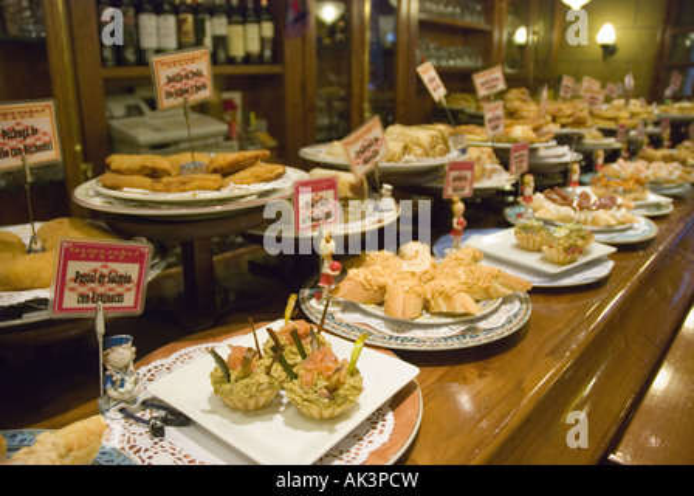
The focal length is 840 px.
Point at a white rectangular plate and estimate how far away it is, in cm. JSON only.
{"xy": [281, 414], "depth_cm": 78.0}
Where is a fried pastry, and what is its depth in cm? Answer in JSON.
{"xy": [70, 230], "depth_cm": 101.8}
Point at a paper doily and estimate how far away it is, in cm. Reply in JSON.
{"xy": [211, 456], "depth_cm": 74.0}
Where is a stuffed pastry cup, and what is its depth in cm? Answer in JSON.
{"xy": [324, 385], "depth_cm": 76.4}
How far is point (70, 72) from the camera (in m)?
1.40
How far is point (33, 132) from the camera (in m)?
0.97
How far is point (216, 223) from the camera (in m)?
0.96
